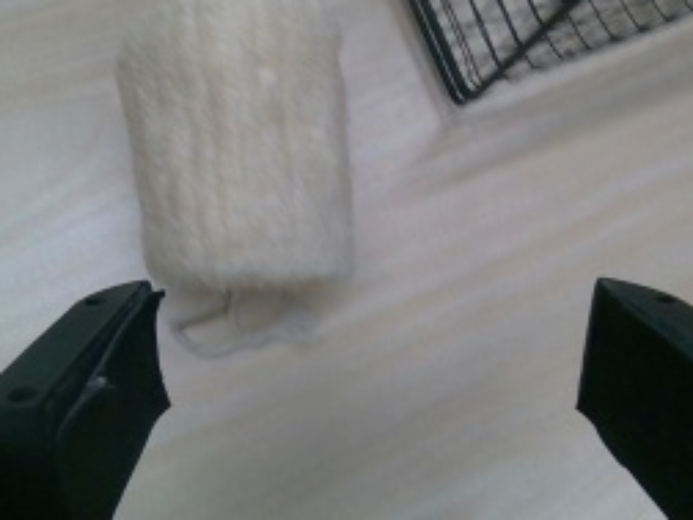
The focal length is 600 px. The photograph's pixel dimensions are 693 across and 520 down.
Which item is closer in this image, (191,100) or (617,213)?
(191,100)

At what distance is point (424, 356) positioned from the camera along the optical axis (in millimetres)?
215

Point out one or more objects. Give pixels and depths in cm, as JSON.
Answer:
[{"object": "roll", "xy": [237, 155], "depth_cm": 14.9}]

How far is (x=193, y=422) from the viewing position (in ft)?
0.644

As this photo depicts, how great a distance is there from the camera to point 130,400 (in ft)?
0.277

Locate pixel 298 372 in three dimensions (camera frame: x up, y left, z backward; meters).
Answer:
(-0.039, 0.017, -0.205)

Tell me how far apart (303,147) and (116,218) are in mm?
80

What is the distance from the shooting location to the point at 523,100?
0.235 m

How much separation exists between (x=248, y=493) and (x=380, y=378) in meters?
0.060

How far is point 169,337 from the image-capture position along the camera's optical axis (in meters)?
0.198

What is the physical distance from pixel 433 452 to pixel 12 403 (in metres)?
0.171

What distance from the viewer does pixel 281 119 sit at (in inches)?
6.05

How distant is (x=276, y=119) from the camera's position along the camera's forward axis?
15.3 cm

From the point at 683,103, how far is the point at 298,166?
181 mm

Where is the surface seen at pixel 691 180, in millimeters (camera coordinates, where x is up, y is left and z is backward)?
(32, -138, -247)

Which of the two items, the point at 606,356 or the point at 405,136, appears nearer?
the point at 606,356

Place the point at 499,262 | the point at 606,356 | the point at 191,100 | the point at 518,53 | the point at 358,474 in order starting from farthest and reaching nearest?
the point at 499,262 → the point at 358,474 → the point at 518,53 → the point at 191,100 → the point at 606,356

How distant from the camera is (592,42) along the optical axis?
0.245m
